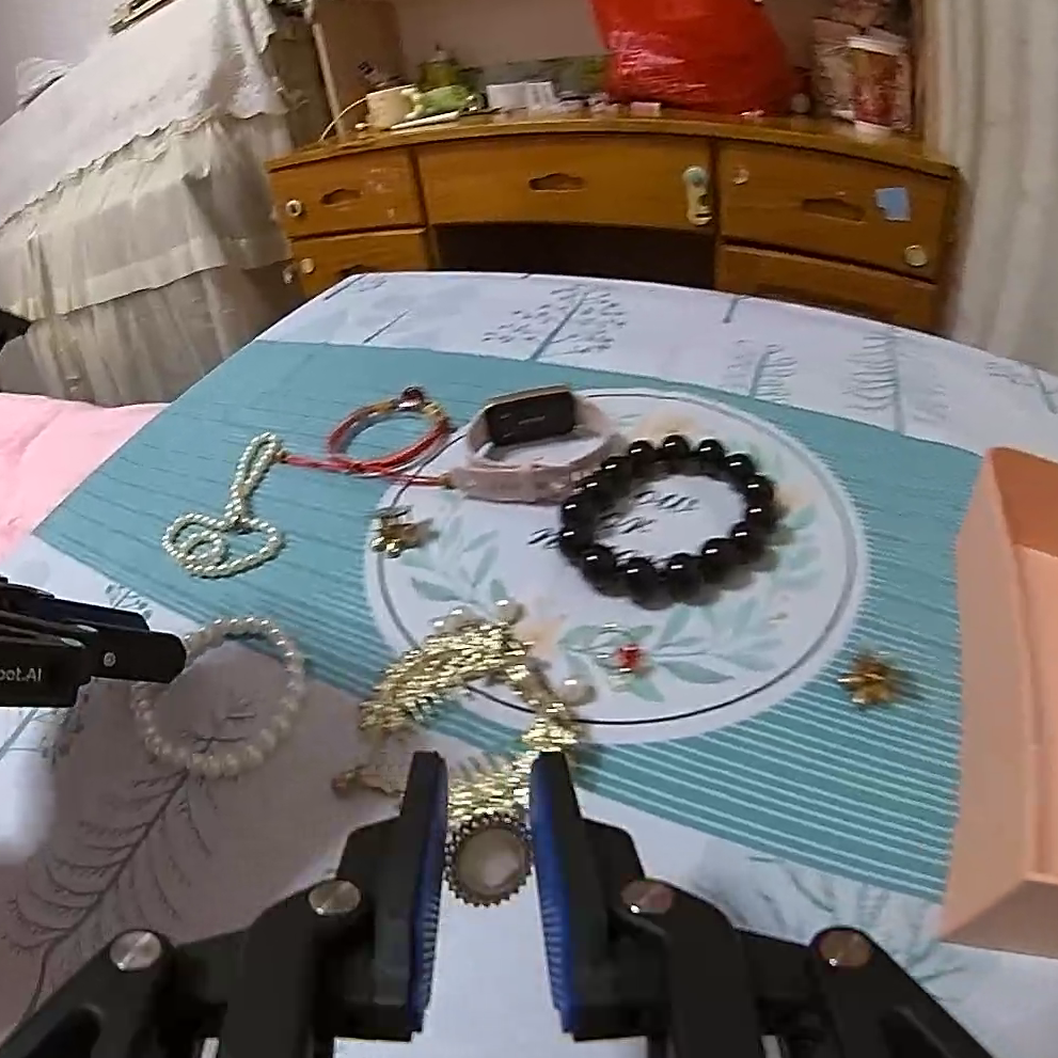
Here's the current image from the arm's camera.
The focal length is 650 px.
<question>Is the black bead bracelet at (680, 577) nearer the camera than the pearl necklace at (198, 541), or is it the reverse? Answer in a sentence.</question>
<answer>The black bead bracelet at (680, 577) and the pearl necklace at (198, 541) differ in depth, and the closer of them is the black bead bracelet.</answer>
